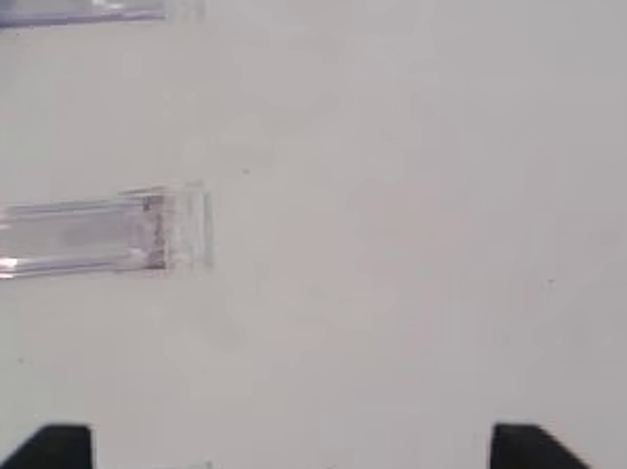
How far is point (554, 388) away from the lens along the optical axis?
36.3cm

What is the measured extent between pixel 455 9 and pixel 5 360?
26.4 centimetres

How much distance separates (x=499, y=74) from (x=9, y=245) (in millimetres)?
224

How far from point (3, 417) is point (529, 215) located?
8.46 inches

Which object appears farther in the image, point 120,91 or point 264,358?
point 120,91

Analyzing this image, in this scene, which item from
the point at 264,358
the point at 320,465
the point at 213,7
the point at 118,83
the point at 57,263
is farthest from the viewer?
the point at 213,7

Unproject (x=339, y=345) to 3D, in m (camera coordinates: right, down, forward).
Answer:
(0.010, 0.041, 0.374)

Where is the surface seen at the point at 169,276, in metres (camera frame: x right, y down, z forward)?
(-0.056, 0.016, 0.394)

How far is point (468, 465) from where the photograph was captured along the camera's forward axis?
34.4 centimetres

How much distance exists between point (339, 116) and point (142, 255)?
0.109 m

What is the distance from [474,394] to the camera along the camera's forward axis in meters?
0.361

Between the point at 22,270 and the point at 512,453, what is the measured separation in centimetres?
31.6

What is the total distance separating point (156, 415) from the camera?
0.356m

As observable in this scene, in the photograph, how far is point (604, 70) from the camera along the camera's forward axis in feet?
1.520

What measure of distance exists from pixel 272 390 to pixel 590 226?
144mm

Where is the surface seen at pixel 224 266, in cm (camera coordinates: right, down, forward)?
(-3.5, 1.2, 39.8)

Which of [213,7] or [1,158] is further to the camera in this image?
[213,7]

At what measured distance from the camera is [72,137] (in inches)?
17.38

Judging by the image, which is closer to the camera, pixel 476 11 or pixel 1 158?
pixel 1 158

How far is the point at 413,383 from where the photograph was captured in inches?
14.34

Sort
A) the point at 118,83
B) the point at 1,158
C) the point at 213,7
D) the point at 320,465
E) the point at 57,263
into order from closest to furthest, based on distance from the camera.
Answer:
the point at 320,465 → the point at 57,263 → the point at 1,158 → the point at 118,83 → the point at 213,7

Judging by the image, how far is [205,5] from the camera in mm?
495

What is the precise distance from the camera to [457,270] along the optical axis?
1.297 feet
